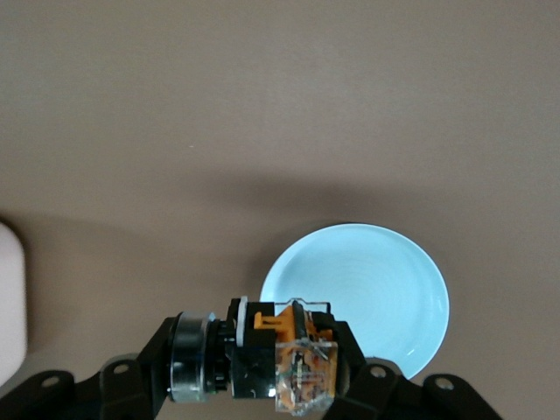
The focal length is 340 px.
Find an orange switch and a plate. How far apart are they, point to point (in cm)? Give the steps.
Orange switch: at (289, 359), depth: about 12.9 cm
Plate: at (372, 298), depth: about 34.8 cm
Offset in the image plane: about 9.6 cm
Depth offset = 34.8 - 12.9 = 21.9 cm
Total distance = sqrt(offset in the image plane^2 + depth offset^2) = sqrt(9.6^2 + 21.9^2) = 23.9 cm
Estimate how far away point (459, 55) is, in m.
0.300
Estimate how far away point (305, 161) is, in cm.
32.8
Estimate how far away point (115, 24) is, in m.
0.315
